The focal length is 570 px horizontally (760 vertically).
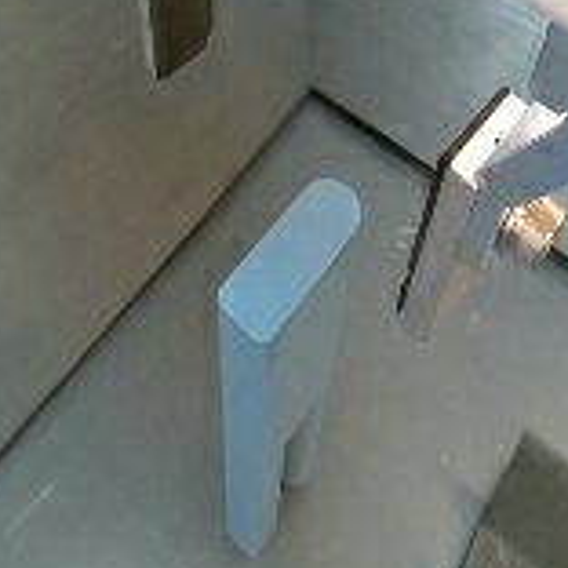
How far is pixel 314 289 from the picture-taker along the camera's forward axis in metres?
0.170

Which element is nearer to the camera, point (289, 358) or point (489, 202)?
point (489, 202)

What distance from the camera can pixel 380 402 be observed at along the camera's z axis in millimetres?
321

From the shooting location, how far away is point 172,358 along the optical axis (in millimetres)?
324

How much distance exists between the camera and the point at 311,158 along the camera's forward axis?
40.2cm

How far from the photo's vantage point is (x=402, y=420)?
31.7cm

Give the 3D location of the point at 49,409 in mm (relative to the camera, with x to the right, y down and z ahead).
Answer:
(-129, 52, 305)

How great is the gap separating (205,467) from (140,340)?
7.1 cm

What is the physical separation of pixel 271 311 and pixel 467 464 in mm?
190

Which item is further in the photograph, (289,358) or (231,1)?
(231,1)

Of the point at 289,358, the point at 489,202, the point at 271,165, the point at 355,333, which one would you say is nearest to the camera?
the point at 489,202

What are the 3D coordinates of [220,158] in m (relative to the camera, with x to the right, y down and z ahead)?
(-0.042, -0.062, 0.371)

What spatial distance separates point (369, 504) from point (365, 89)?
0.220 metres

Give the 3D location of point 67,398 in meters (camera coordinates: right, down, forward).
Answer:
(-0.119, 0.047, 0.308)

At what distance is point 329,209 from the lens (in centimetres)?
18.1

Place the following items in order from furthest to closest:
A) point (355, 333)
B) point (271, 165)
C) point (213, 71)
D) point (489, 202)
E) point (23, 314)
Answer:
point (271, 165)
point (213, 71)
point (355, 333)
point (23, 314)
point (489, 202)

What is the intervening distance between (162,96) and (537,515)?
10.44 inches

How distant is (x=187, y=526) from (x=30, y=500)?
0.264 ft

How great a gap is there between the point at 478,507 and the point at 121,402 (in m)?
0.193

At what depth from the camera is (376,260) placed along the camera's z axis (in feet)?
1.199

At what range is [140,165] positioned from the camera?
0.335 metres

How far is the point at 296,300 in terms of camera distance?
16.5 cm

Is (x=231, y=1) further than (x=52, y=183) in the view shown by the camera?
Yes
